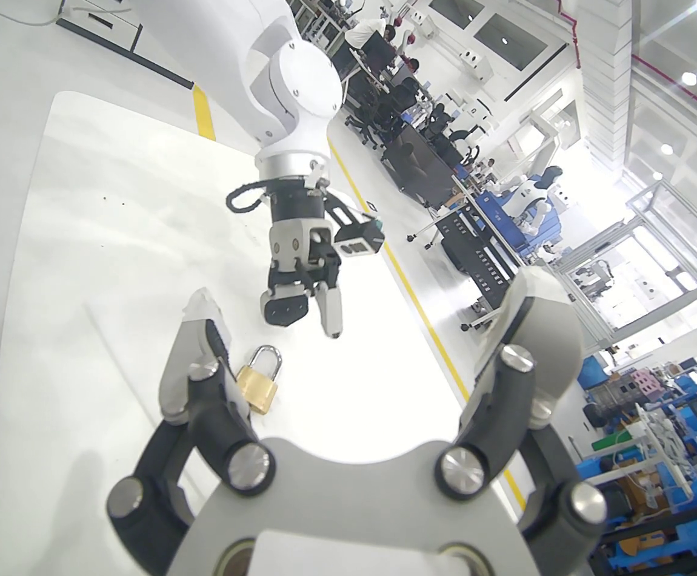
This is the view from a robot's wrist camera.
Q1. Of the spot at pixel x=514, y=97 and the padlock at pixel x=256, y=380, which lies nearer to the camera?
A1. The padlock at pixel x=256, y=380, by the look of it.

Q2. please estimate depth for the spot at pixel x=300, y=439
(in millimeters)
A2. The camera is 311 mm from the spot at pixel x=300, y=439.

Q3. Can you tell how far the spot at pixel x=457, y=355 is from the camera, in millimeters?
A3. Roughly 2383 mm.

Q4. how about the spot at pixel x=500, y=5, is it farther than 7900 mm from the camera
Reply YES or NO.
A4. NO

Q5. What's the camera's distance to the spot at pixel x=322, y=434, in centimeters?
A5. About 33.3 cm from the camera.

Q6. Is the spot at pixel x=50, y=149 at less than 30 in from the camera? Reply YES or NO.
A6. YES

